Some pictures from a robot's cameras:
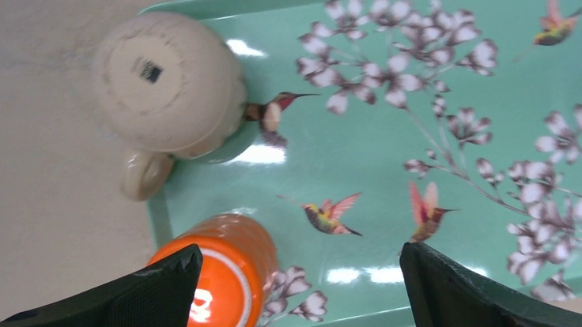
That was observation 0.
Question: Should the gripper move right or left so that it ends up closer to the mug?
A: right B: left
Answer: B

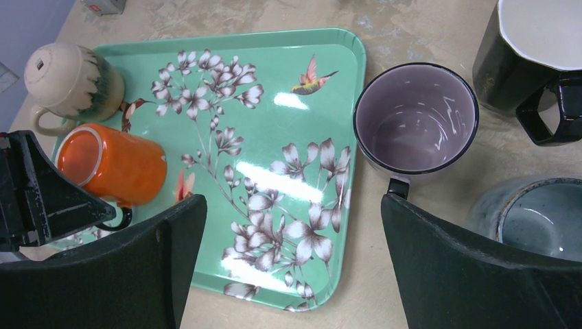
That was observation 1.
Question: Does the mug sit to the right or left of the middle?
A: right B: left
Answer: B

